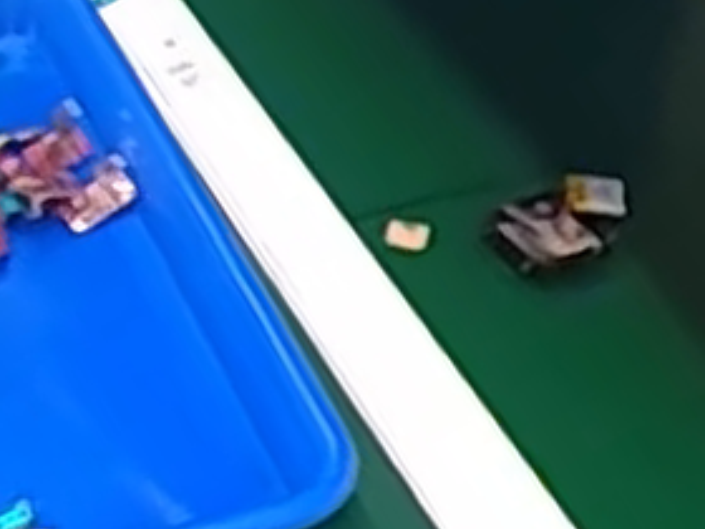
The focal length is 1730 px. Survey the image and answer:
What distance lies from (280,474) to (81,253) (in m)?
0.150

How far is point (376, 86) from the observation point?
1.663 m

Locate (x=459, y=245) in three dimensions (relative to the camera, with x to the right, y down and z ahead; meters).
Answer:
(0.041, -0.007, 0.675)

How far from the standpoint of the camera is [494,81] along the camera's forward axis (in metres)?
1.600

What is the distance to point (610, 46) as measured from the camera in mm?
1506

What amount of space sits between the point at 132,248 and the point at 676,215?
39.66 inches

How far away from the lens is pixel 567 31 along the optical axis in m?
1.541

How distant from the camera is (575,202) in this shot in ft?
2.213

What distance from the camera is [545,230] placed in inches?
26.18

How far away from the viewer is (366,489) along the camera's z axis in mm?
533

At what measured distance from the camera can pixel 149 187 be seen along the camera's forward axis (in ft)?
2.155

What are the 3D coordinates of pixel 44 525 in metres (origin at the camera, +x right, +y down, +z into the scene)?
(-0.095, 0.080, 0.526)

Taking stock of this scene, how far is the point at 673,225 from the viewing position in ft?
5.102

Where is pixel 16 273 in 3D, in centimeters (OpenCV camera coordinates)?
(-12.2, 0.3, 62.3)
